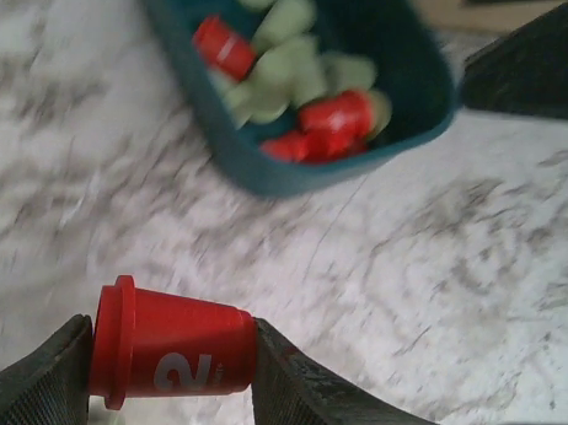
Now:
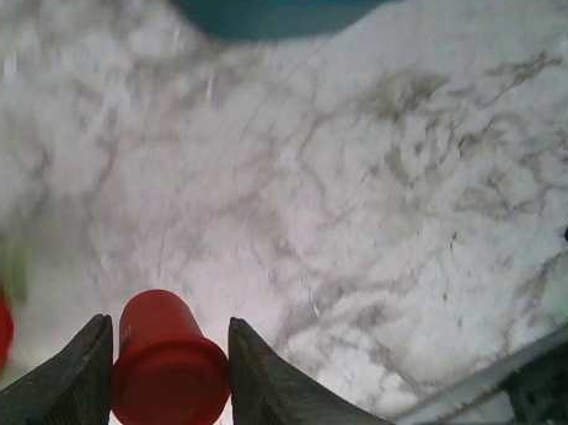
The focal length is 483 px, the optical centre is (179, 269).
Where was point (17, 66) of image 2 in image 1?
[98, 260]
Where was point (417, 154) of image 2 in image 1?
[485, 260]
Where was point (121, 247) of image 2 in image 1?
[207, 407]
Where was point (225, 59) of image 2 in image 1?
[277, 212]
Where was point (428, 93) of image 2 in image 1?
[483, 199]
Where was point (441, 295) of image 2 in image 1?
[548, 402]
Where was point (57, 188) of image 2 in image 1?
hidden
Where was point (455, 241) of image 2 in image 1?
[549, 342]
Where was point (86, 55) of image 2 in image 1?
[154, 238]
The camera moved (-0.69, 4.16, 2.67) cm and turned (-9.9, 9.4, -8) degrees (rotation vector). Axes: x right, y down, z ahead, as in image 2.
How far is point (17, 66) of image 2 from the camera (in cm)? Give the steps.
Match in image 1: (98, 260)
Lens distortion: small
Without the rotation = (98, 260) rotated by (9.9, -9.4, 8) degrees = (19, 155)
Disparity in y = 155 - 66 = 89 px
Pixels from centre = 155 - 269 = -114 px
Depth = (focal length * move down - pixels from centre * move ahead) / disparity = (483 * 4.16 - (-114) * 2.67) / 89 = (2009.28 - (-304.38)) / 89 = 2313.66 / 89 = 26.0 cm
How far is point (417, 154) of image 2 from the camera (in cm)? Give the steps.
Match in image 1: (485, 260)
Lens distortion: small
Without the rotation = (485, 260) rotated by (9.9, -9.4, 8) degrees = (390, 215)
Disparity in y = 215 - 154 = 61 px
Pixels from centre = 215 - 269 = -54 px
Depth = (focal length * move down - pixels from centre * move ahead) / disparity = (483 * 4.16 - (-54) * 2.67) / 61 = (2009.28 - (-144.18)) / 61 = 2153.46 / 61 = 35.3 cm
